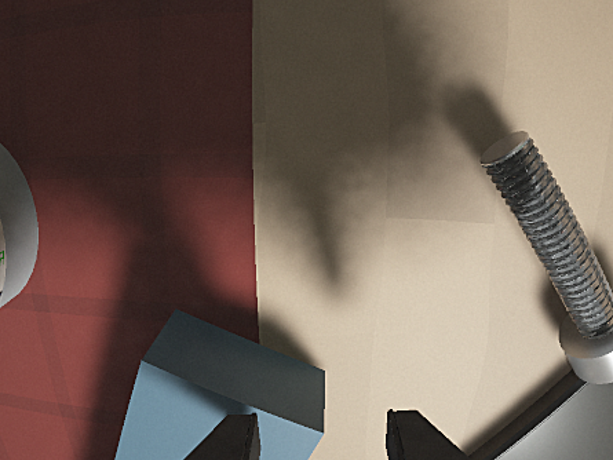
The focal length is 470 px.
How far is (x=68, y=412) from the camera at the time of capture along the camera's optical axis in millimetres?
126

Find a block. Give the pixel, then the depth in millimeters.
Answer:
(197, 397), 91 millimeters

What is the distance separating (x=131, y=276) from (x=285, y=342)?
0.137ft

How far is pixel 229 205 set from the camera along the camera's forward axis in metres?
0.106

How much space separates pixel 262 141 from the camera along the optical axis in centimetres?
10.1

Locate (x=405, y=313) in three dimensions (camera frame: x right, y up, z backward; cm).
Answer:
(2.4, -2.0, -11.0)

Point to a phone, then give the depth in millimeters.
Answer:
[598,431], 109 millimeters

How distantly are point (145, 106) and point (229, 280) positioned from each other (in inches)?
1.77

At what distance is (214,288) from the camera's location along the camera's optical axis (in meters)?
0.112

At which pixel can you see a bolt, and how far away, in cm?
[570, 266], 8.8 cm

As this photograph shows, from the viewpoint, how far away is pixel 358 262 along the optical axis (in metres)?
0.107

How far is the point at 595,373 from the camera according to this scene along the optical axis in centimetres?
9.1

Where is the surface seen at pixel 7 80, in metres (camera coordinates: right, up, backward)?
(-0.075, 0.039, -0.099)

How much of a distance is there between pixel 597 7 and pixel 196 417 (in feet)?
0.423

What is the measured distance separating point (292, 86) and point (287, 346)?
61mm

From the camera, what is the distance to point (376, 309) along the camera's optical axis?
0.361 ft

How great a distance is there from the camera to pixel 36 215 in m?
0.109
